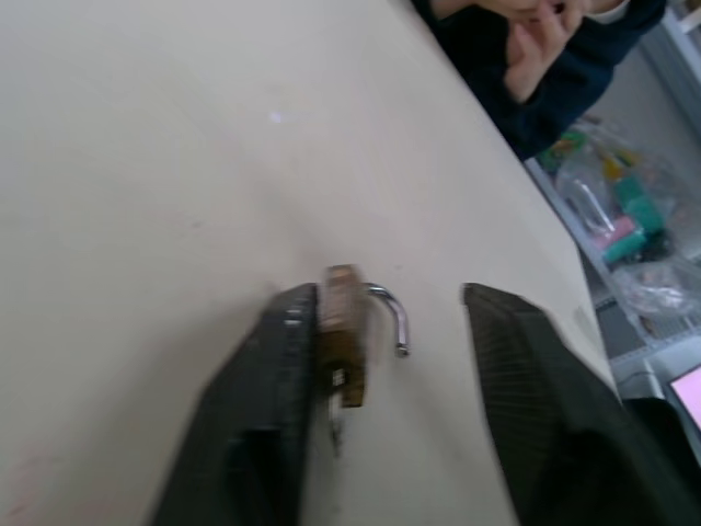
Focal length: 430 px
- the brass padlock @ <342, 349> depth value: 0.089 m.
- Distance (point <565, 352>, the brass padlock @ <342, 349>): 0.041 m.
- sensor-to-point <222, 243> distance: 0.095 m.
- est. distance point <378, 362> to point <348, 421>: 0.021 m.
